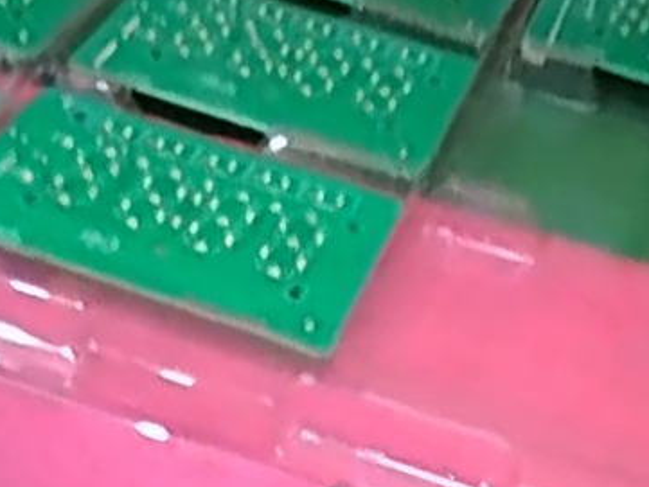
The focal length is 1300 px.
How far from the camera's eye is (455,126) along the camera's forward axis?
36.6cm

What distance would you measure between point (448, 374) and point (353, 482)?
0.117 ft

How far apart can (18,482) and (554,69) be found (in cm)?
20.0

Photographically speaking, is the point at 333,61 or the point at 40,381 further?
the point at 333,61

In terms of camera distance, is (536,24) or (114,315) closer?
(114,315)

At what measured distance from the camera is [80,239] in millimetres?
318

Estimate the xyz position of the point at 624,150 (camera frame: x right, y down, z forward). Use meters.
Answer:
(0.087, -0.027, 0.372)

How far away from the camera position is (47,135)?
13.54 inches

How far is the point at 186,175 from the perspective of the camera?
34.1cm

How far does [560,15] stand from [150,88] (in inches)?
5.12

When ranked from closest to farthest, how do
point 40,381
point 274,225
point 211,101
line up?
point 40,381, point 274,225, point 211,101

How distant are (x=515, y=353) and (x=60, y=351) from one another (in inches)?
4.21

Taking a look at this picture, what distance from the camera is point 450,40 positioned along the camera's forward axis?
0.391 metres

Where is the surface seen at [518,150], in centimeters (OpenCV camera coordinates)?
(5.4, -2.6, 36.3)

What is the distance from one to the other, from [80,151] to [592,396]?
146mm

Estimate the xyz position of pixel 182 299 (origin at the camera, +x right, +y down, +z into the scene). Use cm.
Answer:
(-3.4, 1.3, 31.0)

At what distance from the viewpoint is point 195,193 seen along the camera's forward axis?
33.5cm

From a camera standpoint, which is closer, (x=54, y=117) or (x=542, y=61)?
(x=54, y=117)

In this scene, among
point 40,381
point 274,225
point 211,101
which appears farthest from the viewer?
point 211,101

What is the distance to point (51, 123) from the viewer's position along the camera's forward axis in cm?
34.8

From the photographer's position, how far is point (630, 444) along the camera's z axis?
29.7 centimetres

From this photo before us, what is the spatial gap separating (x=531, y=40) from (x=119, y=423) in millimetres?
179

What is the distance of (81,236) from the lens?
12.55 inches
